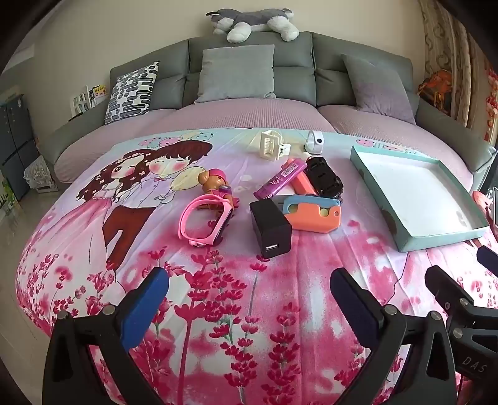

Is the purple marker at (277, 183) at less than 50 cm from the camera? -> yes
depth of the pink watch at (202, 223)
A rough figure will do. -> Somewhere near 24 cm.
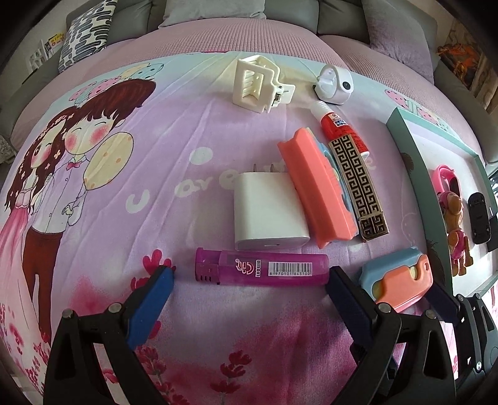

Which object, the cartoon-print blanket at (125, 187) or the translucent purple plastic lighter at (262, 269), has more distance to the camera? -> The cartoon-print blanket is deeper.
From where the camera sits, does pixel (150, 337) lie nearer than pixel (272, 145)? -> yes
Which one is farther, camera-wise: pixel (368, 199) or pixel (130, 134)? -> It would be pixel (130, 134).
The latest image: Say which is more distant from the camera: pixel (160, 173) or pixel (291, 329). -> Pixel (160, 173) sits farther back.
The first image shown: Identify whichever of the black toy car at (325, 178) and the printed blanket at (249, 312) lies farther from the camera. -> The black toy car, by depth.
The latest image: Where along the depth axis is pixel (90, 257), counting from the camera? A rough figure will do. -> Looks like 11 cm.
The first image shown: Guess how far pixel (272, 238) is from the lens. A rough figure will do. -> It's 18 cm away.
